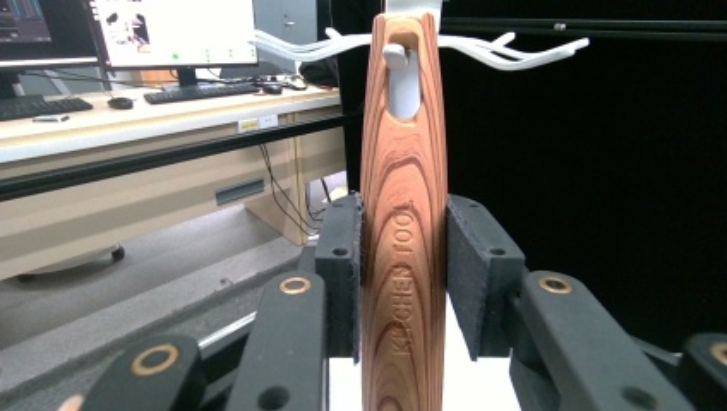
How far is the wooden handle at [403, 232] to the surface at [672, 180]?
1003 mm.
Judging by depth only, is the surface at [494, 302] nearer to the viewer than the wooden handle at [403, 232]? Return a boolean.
True
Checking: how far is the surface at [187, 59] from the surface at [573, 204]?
1500 mm.
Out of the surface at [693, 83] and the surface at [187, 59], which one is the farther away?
The surface at [187, 59].
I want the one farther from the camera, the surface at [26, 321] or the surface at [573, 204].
The surface at [26, 321].
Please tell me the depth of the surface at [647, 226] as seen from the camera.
894 mm.
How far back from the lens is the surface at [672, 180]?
831 mm.
